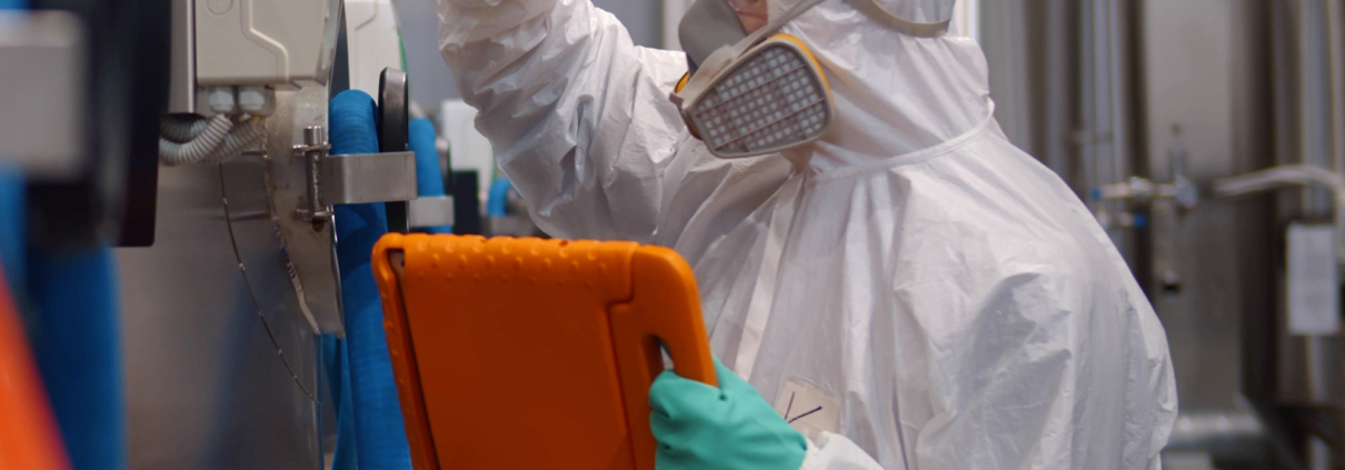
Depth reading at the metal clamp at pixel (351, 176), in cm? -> About 94.6 cm.
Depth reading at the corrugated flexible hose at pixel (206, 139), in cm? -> About 75.4 cm.
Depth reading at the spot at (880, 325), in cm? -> About 100.2 cm.
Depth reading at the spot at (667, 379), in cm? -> About 71.4 cm.
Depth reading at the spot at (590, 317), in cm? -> About 71.8 cm.
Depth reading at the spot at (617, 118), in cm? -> About 131.3 cm.
